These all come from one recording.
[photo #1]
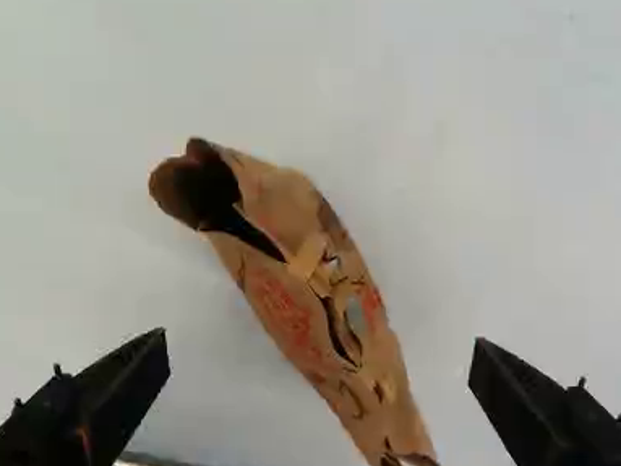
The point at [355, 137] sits 64.5 cm from the camera.
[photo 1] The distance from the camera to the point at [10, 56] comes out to 60.7 cm.
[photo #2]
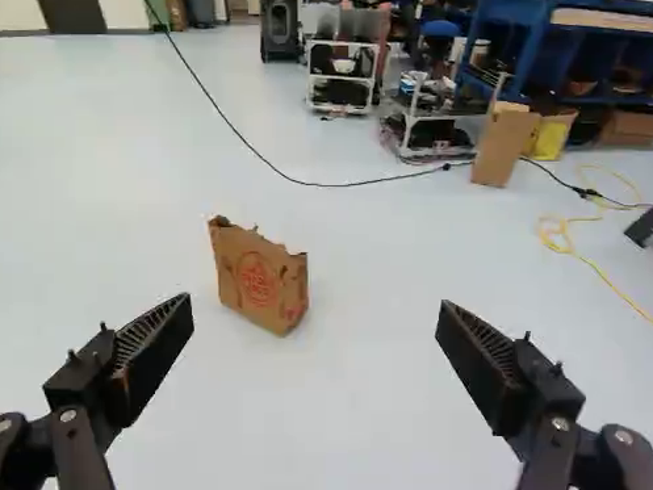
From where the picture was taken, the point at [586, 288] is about 135.9 cm away.
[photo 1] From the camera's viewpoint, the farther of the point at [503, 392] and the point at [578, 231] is the point at [578, 231].
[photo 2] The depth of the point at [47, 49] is 443.8 cm.
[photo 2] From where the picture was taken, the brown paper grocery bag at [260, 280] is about 110.8 cm away.
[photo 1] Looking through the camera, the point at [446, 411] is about 68.2 cm away.
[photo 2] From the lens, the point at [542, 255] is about 150.0 cm away.
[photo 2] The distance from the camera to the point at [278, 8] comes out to 361.7 cm.
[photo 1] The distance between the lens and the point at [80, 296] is 63.9 cm.
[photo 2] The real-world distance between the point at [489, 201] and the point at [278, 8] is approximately 349.5 cm.
